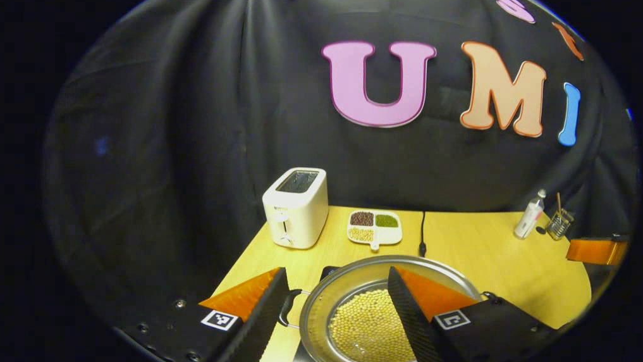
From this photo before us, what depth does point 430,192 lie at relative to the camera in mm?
592

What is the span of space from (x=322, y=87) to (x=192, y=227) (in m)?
0.63

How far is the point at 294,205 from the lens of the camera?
461 millimetres

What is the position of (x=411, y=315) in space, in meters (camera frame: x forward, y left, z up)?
(0.081, -0.048, -0.087)

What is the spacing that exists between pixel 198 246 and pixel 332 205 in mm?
499

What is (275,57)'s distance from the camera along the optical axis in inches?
21.10

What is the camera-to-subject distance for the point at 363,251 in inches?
19.45

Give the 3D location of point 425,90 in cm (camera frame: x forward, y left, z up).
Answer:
(45.5, -28.1, 29.0)

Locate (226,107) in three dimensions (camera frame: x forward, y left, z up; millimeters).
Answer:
(587, 326, 277)

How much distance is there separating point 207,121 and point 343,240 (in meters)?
0.58

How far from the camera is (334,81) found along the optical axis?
534 millimetres

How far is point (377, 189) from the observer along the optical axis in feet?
2.12

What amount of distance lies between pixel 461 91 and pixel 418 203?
0.44m

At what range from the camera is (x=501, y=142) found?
423 millimetres

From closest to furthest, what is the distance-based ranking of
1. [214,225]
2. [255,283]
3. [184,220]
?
[255,283] < [184,220] < [214,225]

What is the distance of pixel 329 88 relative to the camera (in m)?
0.55

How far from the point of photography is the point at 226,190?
66.0cm

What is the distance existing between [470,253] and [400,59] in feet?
2.14

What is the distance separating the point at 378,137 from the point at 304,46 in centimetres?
41.0

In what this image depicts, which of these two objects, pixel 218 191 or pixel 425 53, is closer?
pixel 425 53

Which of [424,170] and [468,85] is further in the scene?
[424,170]

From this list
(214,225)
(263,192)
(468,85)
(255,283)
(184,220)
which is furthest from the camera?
(263,192)
